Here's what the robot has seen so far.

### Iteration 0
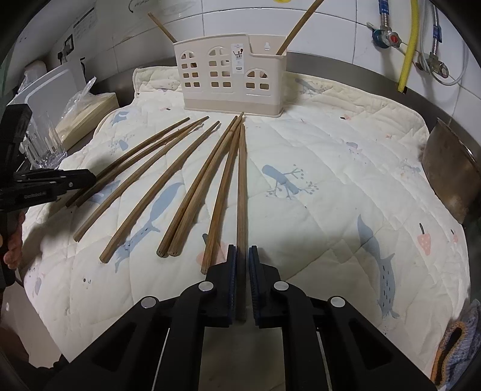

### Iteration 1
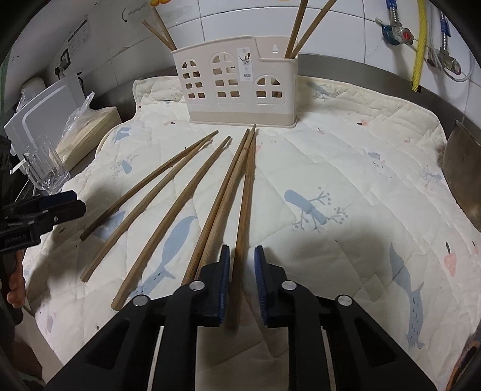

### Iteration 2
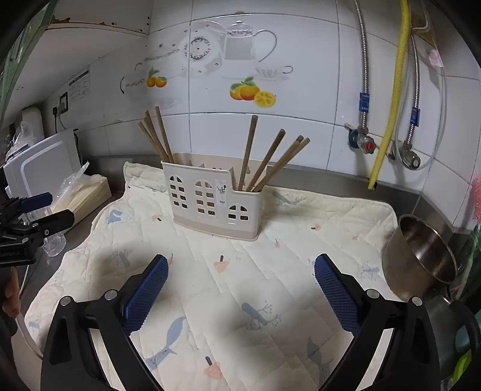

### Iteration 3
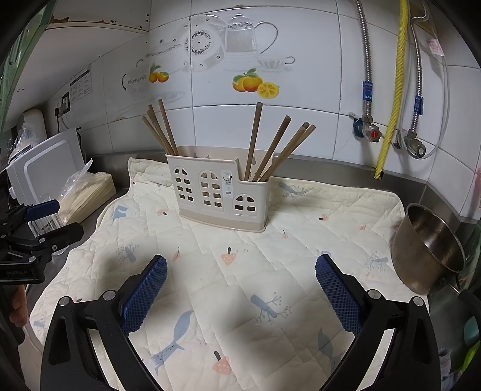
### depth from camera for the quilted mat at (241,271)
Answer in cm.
Close to 27.8 cm.

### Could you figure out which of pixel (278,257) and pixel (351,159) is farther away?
Pixel (351,159), it's more distant.

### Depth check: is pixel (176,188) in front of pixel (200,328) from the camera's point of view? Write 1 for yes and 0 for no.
0

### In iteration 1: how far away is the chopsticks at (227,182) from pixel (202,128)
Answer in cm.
Best guess: 15.5 cm.

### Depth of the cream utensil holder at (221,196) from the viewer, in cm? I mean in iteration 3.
Estimated at 32.6 cm.

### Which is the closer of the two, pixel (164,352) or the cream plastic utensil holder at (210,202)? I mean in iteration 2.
Closer: pixel (164,352)

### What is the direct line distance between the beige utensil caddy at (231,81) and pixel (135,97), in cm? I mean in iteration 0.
Just about 32.7 cm.

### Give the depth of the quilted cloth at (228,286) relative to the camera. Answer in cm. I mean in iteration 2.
Its depth is about 26.8 cm.

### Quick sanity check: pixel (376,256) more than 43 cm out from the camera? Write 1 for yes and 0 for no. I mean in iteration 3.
0

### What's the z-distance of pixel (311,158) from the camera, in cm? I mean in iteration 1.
The depth is 20.1 cm.

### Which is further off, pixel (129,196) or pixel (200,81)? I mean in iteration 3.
It's pixel (129,196).

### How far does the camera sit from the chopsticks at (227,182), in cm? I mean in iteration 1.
Estimated at 18.3 cm.

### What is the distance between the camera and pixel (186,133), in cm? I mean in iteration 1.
28.3 cm from the camera.

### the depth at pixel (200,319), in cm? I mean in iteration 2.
It's 21.6 cm away.

